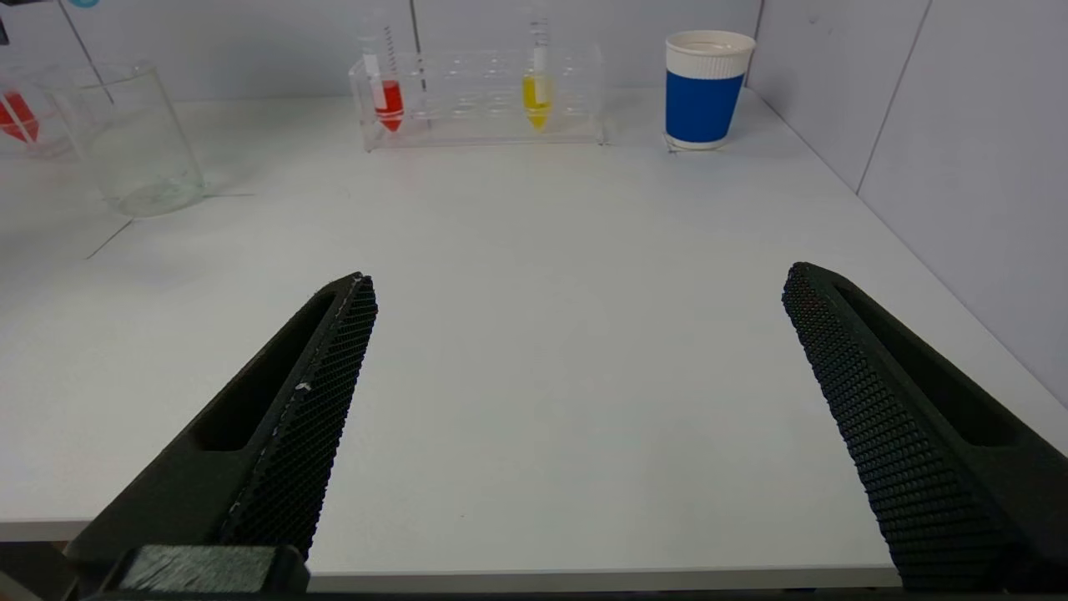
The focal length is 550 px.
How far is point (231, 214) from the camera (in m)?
0.44
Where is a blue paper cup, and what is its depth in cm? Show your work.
Pixel: (710, 55)
Edges: (667, 89), (739, 90)
Size in the image = √((739 - 667)² + (90 - 89)²) = 72 px
True size ≈ 6.3 cm
Depth = focal length × true size / size in the image = 550 × 6.3 / 72 = 48.1 cm
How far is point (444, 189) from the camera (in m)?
0.46
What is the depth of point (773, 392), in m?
0.28
